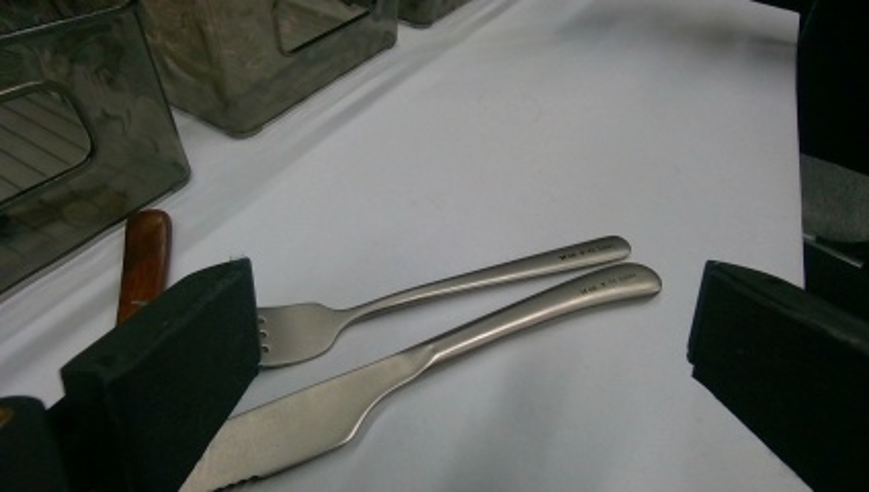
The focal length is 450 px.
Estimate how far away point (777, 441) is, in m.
0.067
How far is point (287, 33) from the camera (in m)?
0.223
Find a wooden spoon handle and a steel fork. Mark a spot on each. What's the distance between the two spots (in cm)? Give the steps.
Wooden spoon handle: pixel (142, 255), depth ≈ 16.7 cm
Steel fork: pixel (441, 294), depth ≈ 17.4 cm
Offset across the image ≈ 11.4 cm
Depth offset = 17.4 - 16.7 = 0.7 cm
Distance = sqrt(offset across the image^2 + depth offset^2) = sqrt(11.4^2 + 0.7^2) = 11.4 cm
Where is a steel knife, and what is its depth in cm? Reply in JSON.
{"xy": [431, 359], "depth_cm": 15.4}
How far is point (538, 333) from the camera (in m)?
0.169
